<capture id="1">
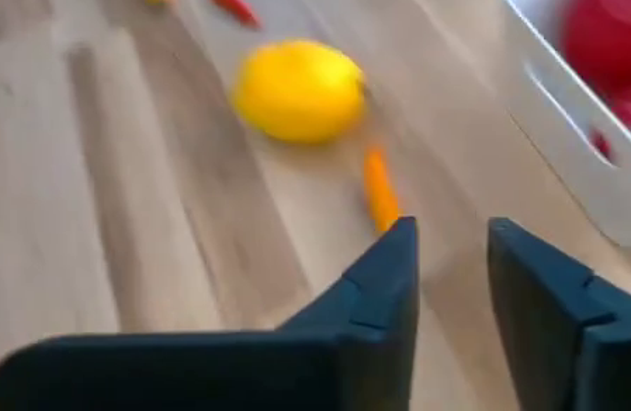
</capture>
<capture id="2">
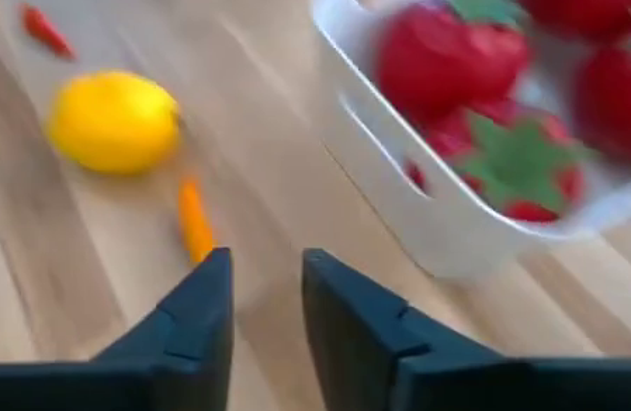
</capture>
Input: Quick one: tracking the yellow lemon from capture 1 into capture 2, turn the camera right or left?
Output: left
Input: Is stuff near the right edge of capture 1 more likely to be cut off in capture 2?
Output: no
